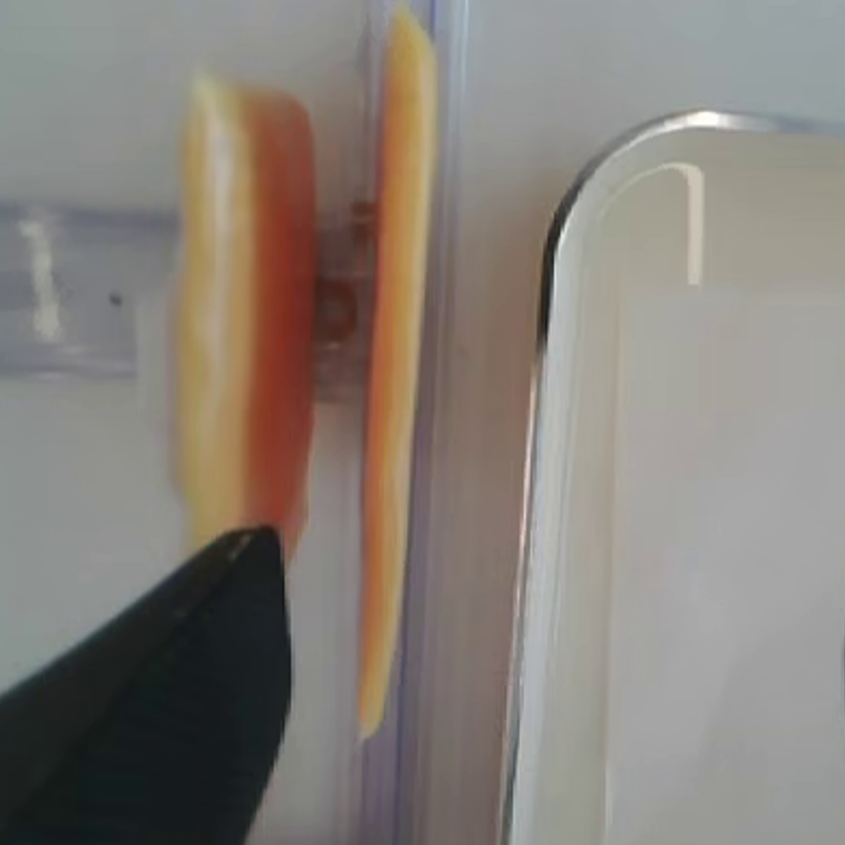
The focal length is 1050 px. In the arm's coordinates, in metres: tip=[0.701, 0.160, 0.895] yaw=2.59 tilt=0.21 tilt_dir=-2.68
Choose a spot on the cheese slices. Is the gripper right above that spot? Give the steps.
Cheese slices: pixel (246, 352)
Going straight down, the gripper lands at: (506, 363)
Error right in the image ≈ -0.037 m
Error up in the image ≈ 0.023 m
Image right, in the arm's axes = (cos(yaw), sin(yaw)) = (cos(2.59), sin(2.59)) = (-0.852, 0.524)
Image up, in the arm's axes = (-sin(yaw), cos(yaw)) = (-0.524, -0.852)
Move = error right · image right + error up · image up = -0.037 · (-0.852, 0.524) + 0.023 · (-0.524, -0.852) = (0.019, -0.039) m
Goal = tip + move = (0.701, 0.160) + (0.019, -0.039) = (0.720, 0.121) m
Length of the move = √(0.019² + (-0.039)²) = 0.043 m
Lined up (within 0.02 m)? 0.043 ≥ 0.02, so no
